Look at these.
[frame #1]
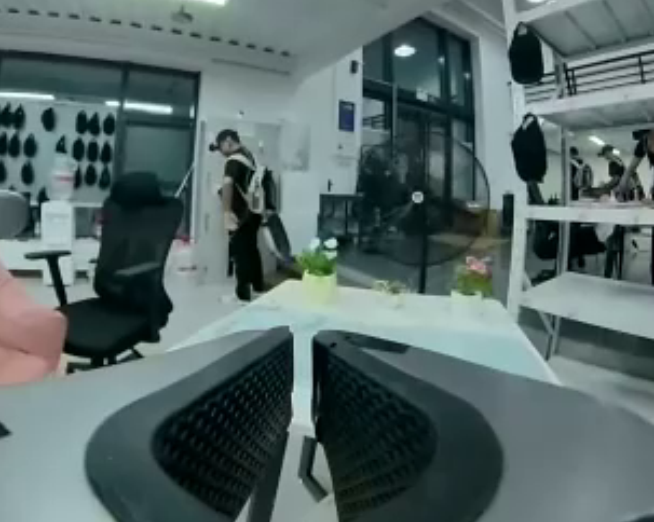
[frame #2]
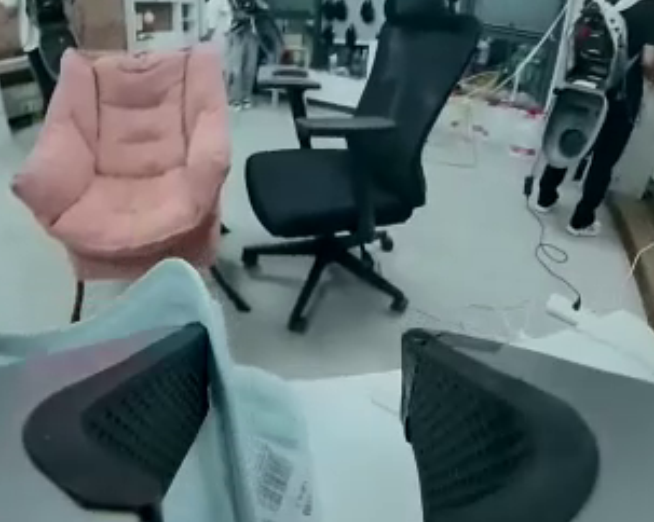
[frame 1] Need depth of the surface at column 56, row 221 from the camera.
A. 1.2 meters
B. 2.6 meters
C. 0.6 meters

B

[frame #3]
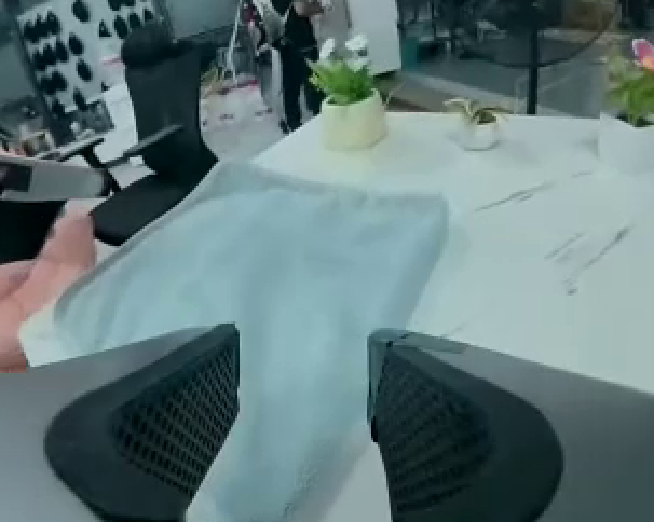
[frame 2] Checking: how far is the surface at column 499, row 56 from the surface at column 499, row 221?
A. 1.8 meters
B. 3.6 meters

A

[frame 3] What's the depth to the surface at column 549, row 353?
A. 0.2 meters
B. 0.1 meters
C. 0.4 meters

A

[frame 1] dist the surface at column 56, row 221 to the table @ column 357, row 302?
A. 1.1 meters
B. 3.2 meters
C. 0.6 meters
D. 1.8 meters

B

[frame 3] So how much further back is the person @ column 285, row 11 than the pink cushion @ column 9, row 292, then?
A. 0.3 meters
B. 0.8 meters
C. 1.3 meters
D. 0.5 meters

B

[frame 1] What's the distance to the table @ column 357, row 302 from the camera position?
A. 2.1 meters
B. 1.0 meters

B

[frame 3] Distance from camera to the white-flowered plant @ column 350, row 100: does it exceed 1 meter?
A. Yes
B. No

B

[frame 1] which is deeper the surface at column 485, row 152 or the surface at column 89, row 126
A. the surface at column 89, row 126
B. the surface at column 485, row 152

B

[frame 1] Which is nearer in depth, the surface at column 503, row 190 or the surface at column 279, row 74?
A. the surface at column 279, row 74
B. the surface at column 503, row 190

A

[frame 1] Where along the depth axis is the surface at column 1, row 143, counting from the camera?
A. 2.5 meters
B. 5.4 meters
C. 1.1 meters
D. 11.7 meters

A

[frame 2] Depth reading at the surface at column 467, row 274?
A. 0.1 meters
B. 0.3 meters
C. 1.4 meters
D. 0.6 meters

C

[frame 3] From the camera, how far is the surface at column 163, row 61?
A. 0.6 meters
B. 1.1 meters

B

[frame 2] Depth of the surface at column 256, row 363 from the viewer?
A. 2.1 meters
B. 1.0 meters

B

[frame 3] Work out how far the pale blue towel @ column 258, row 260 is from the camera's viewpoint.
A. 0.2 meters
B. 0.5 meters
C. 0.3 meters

C

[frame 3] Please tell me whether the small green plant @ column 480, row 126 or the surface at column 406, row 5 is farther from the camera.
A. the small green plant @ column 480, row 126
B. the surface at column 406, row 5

B

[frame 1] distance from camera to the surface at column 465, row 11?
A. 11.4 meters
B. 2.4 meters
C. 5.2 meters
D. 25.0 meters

C

